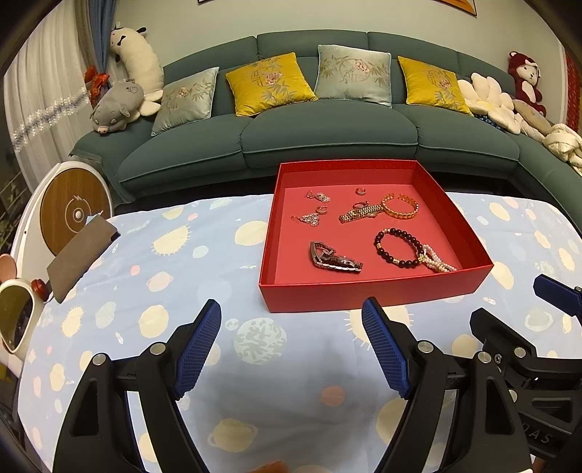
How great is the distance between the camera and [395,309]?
204mm

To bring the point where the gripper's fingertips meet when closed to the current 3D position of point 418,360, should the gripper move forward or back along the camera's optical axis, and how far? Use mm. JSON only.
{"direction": "back", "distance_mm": 68}

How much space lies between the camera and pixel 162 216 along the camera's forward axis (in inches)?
14.61

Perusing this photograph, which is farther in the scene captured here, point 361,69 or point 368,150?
point 361,69

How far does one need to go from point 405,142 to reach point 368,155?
6.48 inches

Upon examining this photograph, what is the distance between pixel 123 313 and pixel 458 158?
45.15 inches

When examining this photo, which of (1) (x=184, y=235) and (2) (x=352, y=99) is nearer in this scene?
(1) (x=184, y=235)

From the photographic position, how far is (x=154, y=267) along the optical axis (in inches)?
11.18

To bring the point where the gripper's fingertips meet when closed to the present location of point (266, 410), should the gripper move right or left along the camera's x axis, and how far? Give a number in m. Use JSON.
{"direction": "left", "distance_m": 0.022}

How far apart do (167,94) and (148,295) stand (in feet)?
4.503

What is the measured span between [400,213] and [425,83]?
1148mm

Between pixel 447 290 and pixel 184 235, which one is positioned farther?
pixel 184 235

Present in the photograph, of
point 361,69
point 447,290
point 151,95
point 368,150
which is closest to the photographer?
point 447,290

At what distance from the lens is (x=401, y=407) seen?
135 mm

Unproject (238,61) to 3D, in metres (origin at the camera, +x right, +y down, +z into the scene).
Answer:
(-0.335, -1.148, 1.037)

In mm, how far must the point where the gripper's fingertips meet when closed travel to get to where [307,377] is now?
90

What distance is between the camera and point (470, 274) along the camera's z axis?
0.170m

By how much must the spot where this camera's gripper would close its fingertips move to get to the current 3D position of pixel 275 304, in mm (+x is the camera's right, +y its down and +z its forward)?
(-16, 21, 76)

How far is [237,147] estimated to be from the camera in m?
0.801

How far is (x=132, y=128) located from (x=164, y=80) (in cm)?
55.4

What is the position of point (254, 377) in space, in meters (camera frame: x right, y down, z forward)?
(-0.033, 0.118, 0.174)

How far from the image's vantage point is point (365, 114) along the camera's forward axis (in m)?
0.780

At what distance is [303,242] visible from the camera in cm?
28.5

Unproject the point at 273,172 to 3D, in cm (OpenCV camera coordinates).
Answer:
(-7.8, -29.6, 89.5)

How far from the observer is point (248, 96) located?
0.948 meters

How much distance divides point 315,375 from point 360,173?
31.1 centimetres

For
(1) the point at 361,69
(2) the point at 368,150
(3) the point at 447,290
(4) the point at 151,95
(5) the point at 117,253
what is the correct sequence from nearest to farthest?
(3) the point at 447,290 → (5) the point at 117,253 → (2) the point at 368,150 → (1) the point at 361,69 → (4) the point at 151,95
